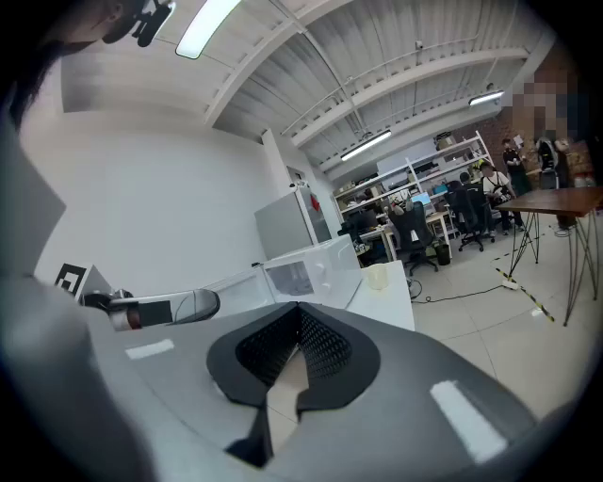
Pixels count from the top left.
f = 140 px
Estimate depth: the point at column 377, row 275. Measure in cm. Say it as you would aloud. Forty-nine centimetres
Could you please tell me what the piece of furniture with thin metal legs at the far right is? It is a table with a brown top.
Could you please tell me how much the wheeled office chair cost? I can't tell the chair's price from this photo.
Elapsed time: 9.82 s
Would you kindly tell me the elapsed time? 9.82 s
Which is more close to camera, the spot at column 255, row 157 or the spot at column 396, row 283? The spot at column 396, row 283
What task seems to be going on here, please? Unclear; a gripper is being held or moved in a workspace.
How far is the spot at column 212, row 161 from where the picture was taken (cm)? Say it as you would aloud. One hundred thirteen centimetres
The spot at column 271, row 173 is less than 400 centimetres from camera, true? Yes
